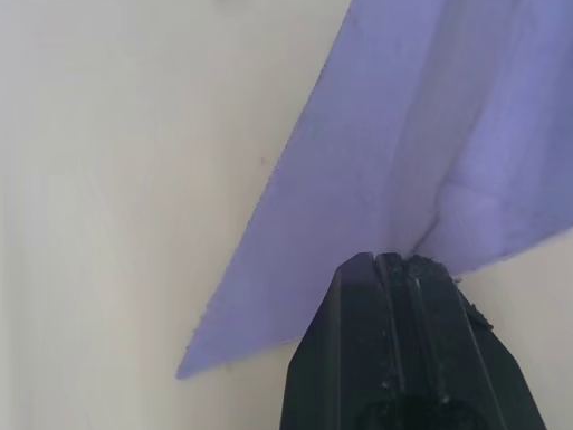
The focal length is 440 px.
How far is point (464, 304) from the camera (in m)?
0.07
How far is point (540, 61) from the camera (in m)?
0.11
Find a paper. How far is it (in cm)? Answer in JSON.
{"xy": [555, 45], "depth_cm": 10.9}
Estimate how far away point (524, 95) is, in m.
0.11
